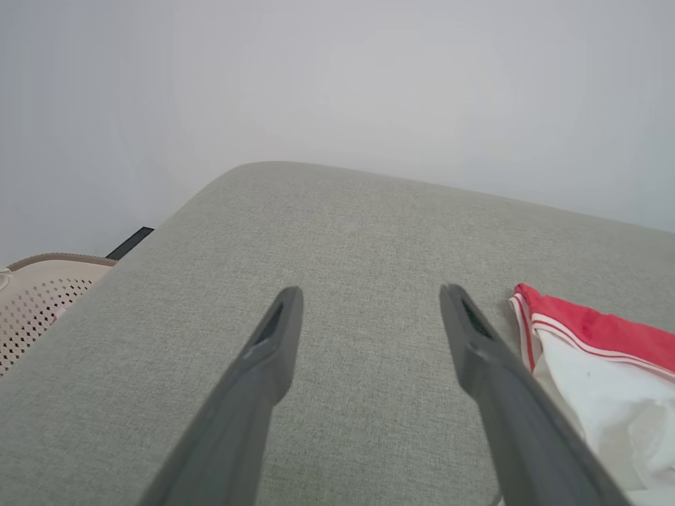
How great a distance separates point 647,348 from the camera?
0.229 meters

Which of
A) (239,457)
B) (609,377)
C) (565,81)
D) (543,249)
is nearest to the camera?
(239,457)

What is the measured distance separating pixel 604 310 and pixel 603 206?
0.434 m

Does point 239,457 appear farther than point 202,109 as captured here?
No

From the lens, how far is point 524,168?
1.914 ft

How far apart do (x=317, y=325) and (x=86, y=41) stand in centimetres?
70.0

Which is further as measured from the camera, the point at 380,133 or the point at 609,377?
the point at 380,133

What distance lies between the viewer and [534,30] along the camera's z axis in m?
0.459

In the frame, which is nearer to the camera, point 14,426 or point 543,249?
point 14,426

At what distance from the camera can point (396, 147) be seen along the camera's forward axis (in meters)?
0.616

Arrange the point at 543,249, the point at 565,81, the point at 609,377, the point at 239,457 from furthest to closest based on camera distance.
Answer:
the point at 565,81 → the point at 543,249 → the point at 609,377 → the point at 239,457

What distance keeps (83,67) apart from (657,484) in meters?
0.929

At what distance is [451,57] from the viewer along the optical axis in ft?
1.654

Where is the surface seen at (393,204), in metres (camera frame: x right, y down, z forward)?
(0.069, -0.061, 0.419)

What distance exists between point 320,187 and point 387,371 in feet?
0.916

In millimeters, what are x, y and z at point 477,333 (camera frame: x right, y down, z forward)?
(33, 19, 78)

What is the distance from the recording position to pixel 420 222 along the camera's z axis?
383 millimetres

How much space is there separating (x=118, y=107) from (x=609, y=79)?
2.837 feet

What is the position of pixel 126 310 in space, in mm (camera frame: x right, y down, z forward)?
(-166, 46, 288)

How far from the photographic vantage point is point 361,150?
0.634 metres

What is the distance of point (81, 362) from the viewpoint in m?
0.252

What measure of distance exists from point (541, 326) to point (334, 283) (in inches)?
6.47

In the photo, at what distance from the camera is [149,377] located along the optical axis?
23.9 centimetres
